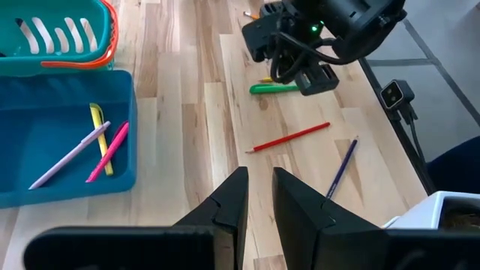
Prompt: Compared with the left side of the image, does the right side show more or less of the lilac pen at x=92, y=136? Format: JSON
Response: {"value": "less"}

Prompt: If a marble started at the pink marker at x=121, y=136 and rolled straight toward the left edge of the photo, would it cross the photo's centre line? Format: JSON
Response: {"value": "no"}

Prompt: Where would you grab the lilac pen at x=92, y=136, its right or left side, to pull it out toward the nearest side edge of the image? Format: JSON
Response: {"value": "left"}

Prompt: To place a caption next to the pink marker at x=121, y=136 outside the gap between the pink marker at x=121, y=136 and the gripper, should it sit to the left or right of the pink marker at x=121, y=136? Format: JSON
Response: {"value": "left"}

